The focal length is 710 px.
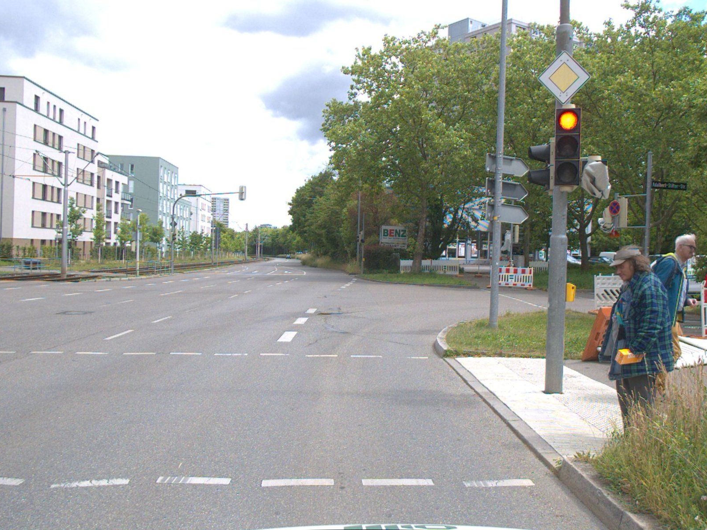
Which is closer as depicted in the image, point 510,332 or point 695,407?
point 695,407

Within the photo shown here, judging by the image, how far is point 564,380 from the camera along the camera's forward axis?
8.85 meters

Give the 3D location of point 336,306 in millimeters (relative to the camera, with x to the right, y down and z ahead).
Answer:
(-509, 1183, 21128)

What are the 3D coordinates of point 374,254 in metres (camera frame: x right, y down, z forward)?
(1.57, -0.77, 53.53)

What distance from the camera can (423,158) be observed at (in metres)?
50.5

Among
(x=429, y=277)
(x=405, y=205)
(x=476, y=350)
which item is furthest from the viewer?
(x=405, y=205)

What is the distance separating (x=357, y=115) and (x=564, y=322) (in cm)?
3224

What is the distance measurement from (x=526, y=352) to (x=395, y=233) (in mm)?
44267

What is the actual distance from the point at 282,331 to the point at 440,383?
5.88 metres

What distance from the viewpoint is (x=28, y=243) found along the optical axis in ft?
243

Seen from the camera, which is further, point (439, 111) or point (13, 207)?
point (13, 207)

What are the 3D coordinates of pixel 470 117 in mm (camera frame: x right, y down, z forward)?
(7359, -8823, 44518)

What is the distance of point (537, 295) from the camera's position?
30.2m

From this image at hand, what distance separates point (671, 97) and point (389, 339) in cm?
2285

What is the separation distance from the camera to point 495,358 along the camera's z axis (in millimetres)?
10807

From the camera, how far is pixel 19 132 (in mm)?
70849

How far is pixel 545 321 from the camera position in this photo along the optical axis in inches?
621

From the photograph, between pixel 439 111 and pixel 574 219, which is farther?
pixel 574 219

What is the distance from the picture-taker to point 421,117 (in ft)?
141

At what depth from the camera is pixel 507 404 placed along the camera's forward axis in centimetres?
746

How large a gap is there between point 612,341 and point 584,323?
409 inches

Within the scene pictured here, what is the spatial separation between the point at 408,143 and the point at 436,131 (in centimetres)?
189

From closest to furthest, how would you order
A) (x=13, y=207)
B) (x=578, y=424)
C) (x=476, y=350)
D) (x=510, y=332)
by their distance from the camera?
(x=578, y=424) → (x=476, y=350) → (x=510, y=332) → (x=13, y=207)
